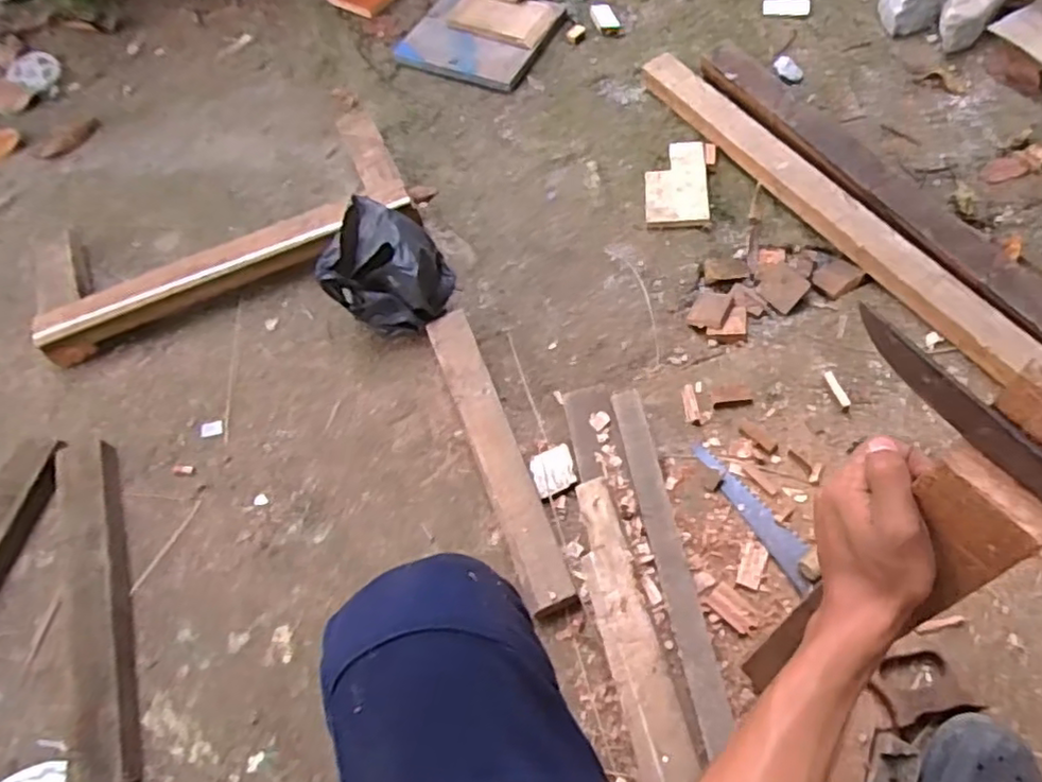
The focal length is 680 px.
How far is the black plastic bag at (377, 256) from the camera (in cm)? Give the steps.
Edge pixels: (327, 246), (447, 311)
Physical span ≈ 20.4 cm
Apparent span = √((447 - 327)² + (311 - 246)²) = 136 px
Distance from the camera = focal length × physical span / apparent span = 680 × 20.4 / 136 = 102.0 cm
